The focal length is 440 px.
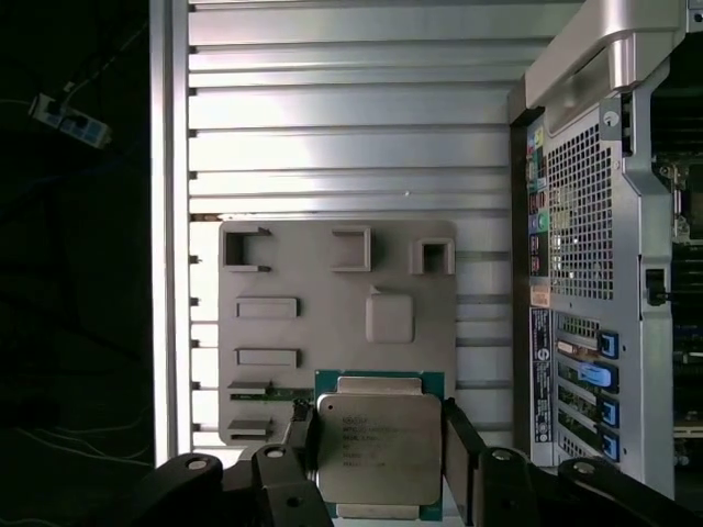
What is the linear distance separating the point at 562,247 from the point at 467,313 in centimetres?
10.9

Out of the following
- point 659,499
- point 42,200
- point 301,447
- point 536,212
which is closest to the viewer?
point 659,499

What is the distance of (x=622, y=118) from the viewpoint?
0.248m

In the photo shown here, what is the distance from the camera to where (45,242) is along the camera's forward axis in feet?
4.050

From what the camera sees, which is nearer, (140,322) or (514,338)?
(514,338)

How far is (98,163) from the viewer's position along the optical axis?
122.9 centimetres

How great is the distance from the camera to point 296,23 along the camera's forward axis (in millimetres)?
405

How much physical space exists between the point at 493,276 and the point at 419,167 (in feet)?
0.399

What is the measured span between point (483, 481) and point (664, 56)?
25.4cm

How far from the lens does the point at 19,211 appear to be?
123.4 cm

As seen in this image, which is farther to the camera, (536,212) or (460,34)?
(460,34)

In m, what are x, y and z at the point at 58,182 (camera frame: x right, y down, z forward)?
(-0.831, -0.255, 1.231)

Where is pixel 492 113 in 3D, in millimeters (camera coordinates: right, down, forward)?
(132, -146, 399)

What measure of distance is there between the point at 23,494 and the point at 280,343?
1.392 m

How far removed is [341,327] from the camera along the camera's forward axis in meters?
0.399

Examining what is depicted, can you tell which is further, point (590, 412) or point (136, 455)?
point (136, 455)

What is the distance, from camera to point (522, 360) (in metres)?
0.383

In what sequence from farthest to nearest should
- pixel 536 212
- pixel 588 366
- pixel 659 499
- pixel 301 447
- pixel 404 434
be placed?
1. pixel 536 212
2. pixel 588 366
3. pixel 404 434
4. pixel 301 447
5. pixel 659 499

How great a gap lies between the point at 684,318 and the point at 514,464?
1.217 feet

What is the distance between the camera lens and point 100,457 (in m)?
1.257

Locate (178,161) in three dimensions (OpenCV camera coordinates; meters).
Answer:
(-0.162, -0.104, 0.410)

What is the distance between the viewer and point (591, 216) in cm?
28.0

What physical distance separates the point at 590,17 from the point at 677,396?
322 millimetres
